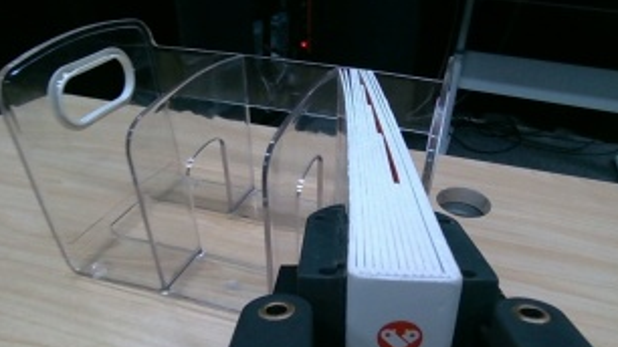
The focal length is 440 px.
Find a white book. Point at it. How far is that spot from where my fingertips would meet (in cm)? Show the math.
Where the fingertips would meet: pixel (377, 255), depth ~ 11.2 cm
White book: pixel (404, 277), depth ~ 6.9 cm
Ahead = object depth - fingertip depth = 6.9 - 11.2 = -4.3 cm
Right of the fingertips ~ 0.1 cm
Down from the fingertips ~ 0.1 cm
Total distance = sqrt(ahead**2 + right**2 + down**2) = sqrt((-4.3)**2 + 0.1**2 + 0.1**2) = 4.3 cm
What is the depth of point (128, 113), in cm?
33.7
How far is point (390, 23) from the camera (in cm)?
149.1
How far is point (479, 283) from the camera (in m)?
0.075
